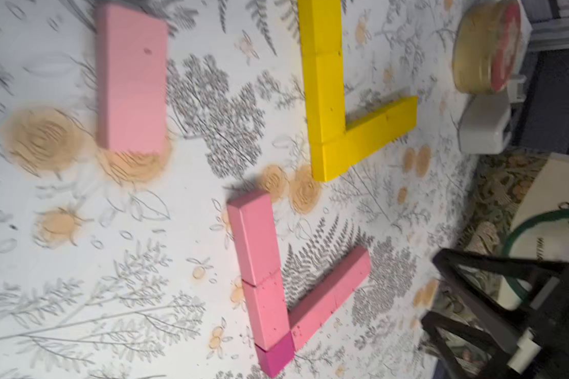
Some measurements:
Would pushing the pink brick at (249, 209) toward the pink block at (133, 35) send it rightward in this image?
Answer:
No
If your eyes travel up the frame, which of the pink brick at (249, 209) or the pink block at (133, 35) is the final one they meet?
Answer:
The pink block
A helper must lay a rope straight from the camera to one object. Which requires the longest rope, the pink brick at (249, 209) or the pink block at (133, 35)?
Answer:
The pink brick
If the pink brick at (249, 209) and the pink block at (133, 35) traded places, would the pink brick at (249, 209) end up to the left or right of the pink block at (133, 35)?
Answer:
Left
